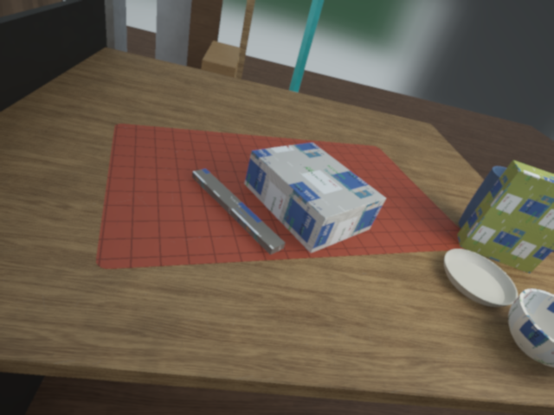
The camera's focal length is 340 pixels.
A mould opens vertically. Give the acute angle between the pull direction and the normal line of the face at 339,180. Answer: 0 deg
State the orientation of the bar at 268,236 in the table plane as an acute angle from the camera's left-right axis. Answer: 48 deg
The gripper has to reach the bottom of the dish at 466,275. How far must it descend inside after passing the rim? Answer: 0.6 inches
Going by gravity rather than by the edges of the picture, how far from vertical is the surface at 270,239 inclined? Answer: 89 deg
